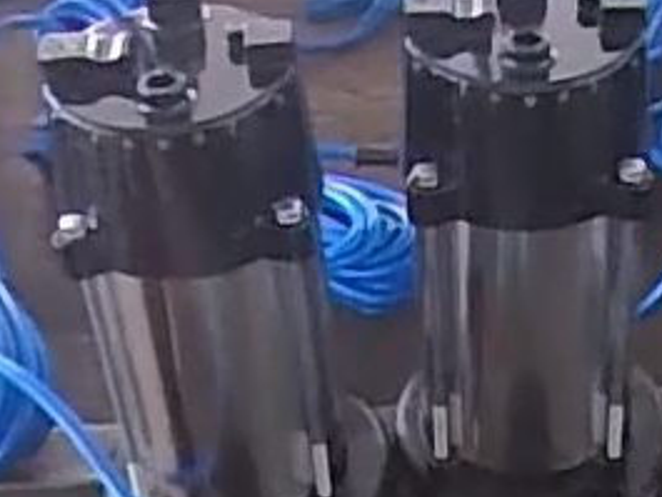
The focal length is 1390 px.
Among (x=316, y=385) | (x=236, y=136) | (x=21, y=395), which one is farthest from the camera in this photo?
(x=21, y=395)

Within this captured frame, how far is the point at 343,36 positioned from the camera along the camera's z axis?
0.915 metres

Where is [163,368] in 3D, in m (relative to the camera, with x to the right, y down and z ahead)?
(-0.062, 0.044, 0.529)

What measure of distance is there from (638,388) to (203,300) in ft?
0.729

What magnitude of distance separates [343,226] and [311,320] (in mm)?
184

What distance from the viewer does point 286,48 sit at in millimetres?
479

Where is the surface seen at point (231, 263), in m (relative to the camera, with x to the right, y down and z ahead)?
(-0.034, 0.005, 0.485)

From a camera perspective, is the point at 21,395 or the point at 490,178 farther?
the point at 21,395

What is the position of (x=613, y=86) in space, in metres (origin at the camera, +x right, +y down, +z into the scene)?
(0.097, -0.056, 0.470)

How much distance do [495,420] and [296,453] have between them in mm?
102

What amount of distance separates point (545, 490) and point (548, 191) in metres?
0.156

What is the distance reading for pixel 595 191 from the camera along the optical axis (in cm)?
48.7

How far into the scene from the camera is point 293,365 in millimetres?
526

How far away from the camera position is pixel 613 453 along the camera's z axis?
57.8cm

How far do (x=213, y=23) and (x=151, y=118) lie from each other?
0.055 m

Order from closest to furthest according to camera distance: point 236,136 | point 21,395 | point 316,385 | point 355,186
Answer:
1. point 236,136
2. point 316,385
3. point 21,395
4. point 355,186

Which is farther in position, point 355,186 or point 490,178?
point 355,186

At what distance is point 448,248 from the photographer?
1.856 ft

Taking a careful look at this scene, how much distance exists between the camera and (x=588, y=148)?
1.571 ft

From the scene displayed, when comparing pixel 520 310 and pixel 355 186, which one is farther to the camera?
pixel 355 186

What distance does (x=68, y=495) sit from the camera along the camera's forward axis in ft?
2.124

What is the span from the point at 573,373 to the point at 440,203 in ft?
0.429

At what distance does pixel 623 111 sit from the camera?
47.8 cm
